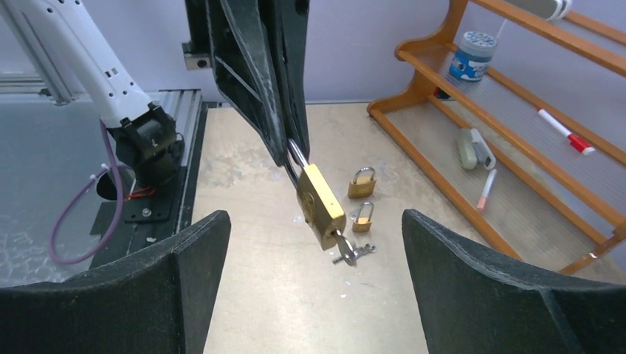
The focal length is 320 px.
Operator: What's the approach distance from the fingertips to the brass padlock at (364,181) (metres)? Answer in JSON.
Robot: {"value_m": 0.275}
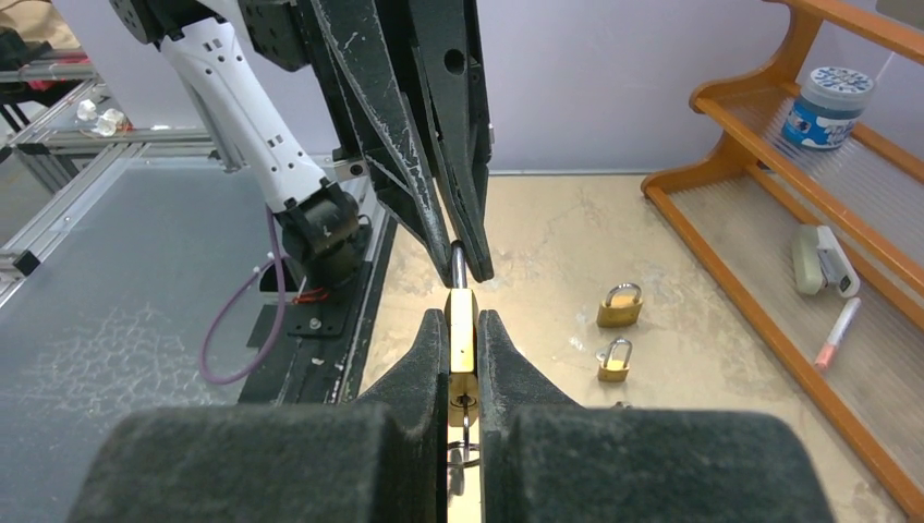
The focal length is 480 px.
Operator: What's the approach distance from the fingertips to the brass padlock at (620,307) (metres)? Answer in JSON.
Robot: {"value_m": 0.222}
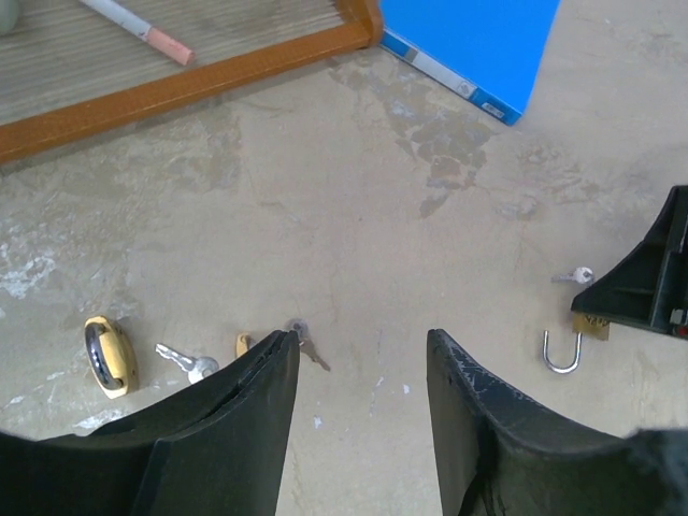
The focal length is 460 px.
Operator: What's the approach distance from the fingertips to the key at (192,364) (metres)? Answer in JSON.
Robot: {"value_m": 0.076}
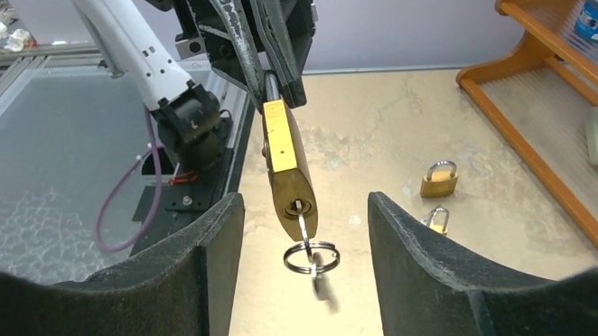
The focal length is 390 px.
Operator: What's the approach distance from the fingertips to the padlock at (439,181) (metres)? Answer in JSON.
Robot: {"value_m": 0.229}
